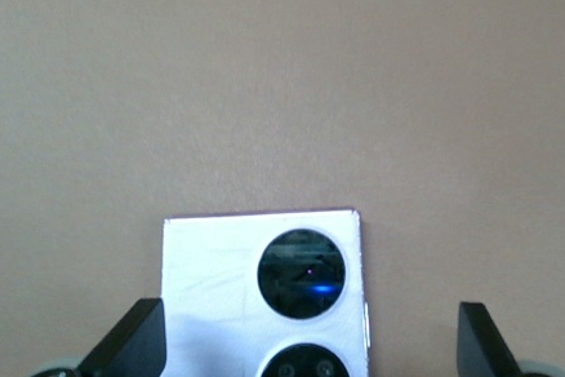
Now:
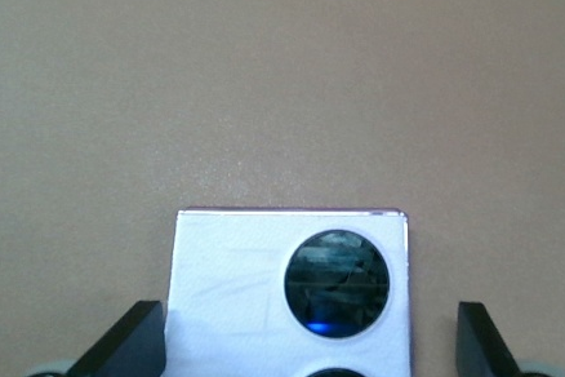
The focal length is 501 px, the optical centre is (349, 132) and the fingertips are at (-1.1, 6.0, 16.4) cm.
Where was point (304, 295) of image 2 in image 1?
[274, 285]
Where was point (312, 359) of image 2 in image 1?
[283, 337]
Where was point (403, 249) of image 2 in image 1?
[356, 242]
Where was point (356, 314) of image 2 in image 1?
[318, 298]
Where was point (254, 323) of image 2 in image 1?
[234, 310]
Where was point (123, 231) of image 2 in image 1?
[118, 237]
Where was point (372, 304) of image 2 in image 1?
[331, 289]
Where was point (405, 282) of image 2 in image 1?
[359, 269]
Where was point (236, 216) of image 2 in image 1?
[215, 221]
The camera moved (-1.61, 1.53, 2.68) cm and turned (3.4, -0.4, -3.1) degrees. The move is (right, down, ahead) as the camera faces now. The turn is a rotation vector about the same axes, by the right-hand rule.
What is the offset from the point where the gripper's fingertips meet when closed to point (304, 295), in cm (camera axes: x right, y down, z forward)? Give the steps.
In image 1: (274, 285)
Lens distortion: small
Corrected for the turn = (274, 285) rotated by (-3.4, 0.4, 3.1) degrees = (267, 314)
Shift in x = 267 - 304 = -37 px
Pixels from centre = 267 - 349 = -82 px
Depth = (focal length * move right - pixels from centre * move ahead) / shift = (501 * (-1.61) - (-82) * 2.68) / (-37) = (-806.61 - (-219.76)) / (-37) = -586.85 / (-37) = 15.9 cm
Right of the camera = (x - centre x) * depth / focal length = (304 - 349) * 15.9 / 501 = -1.4 cm
Down from the camera = (y - centre y) * depth / focal length = (295 - 132) * 15.9 / 501 = 5.2 cm
Offset = (right, down, depth) - fingertips = (-1.4, 5.2, 15.9) - (-1.1, 6.0, 16.4) = (-0.3, -0.8, -0.5) cm
If I closed now, would that point be between the fingertips? yes
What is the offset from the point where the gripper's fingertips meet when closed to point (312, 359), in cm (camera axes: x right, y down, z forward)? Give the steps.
In image 1: (283, 337)
Lens distortion: small
Corrected for the turn = (283, 337) rotated by (-3.4, 0.4, 3.1) degrees = (273, 368)
Shift in x = 273 - 312 = -39 px
Pixels from centre = 273 - 349 = -76 px
Depth = (focal length * move right - pixels from centre * move ahead) / shift = (501 * (-1.61) - (-76) * 2.68) / (-39) = (-806.61 - (-203.68)) / (-39) = -602.93 / (-39) = 15.5 cm
Right of the camera = (x - centre x) * depth / focal length = (312 - 349) * 15.5 / 501 = -1.1 cm
Down from the camera = (y - centre y) * depth / focal length = (359 - 132) * 15.5 / 501 = 7.0 cm
Offset = (right, down, depth) - fingertips = (-1.1, 7.0, 15.5) - (-1.1, 6.0, 16.4) = (0.0, 1.0, -0.9) cm
If I closed now, would that point be between the fingertips? yes
